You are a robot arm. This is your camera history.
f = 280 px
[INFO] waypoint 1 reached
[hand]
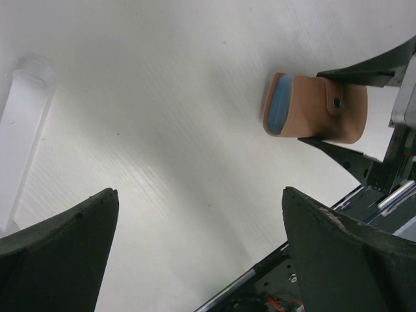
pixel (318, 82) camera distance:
10.9 inches.
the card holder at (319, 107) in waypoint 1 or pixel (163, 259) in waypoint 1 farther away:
Pixel (163, 259) in waypoint 1.
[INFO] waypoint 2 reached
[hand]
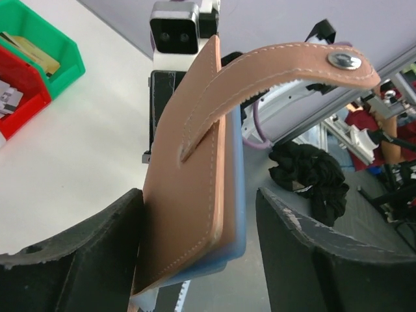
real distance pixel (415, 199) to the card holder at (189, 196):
160.2 inches.
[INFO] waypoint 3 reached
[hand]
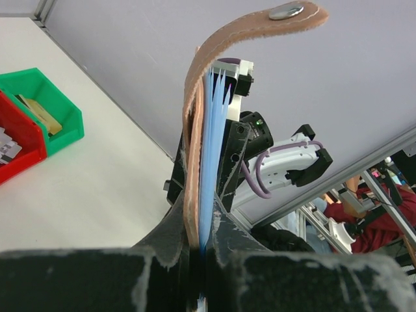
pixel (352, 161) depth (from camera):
32.9 inches.
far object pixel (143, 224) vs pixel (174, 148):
Pixel (174, 148).
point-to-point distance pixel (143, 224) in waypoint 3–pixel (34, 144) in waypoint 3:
11.8 inches.
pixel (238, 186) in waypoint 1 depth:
13.5 inches.
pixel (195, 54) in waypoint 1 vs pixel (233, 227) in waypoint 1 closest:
Pixel (195, 54) in waypoint 1.
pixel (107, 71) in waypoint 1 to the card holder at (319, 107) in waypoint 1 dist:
8.2 inches.
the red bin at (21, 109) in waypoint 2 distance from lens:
18.6 inches.
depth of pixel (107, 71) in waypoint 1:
10.4 inches.
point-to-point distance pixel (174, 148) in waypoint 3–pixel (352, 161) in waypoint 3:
22.1 inches.
